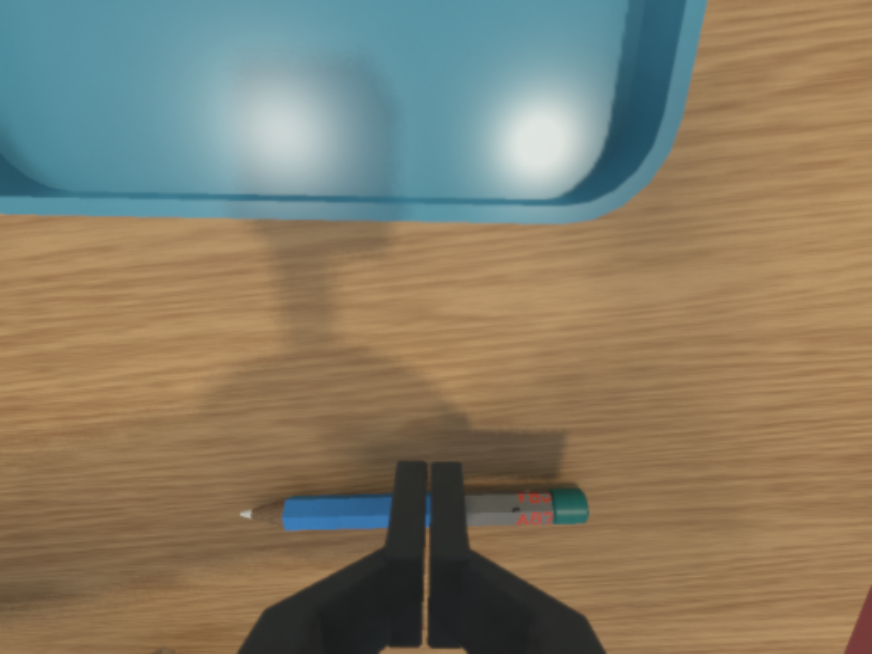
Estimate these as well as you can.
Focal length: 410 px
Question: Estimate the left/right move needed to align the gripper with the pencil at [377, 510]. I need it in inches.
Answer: 0.7in left

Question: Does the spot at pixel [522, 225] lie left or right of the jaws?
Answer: Right

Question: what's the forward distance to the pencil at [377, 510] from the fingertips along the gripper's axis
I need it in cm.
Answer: Around 2.1cm

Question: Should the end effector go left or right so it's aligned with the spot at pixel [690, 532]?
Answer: Right

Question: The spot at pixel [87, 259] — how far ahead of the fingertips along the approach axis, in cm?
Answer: Around 2.9cm

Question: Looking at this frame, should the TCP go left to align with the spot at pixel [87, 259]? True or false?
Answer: True

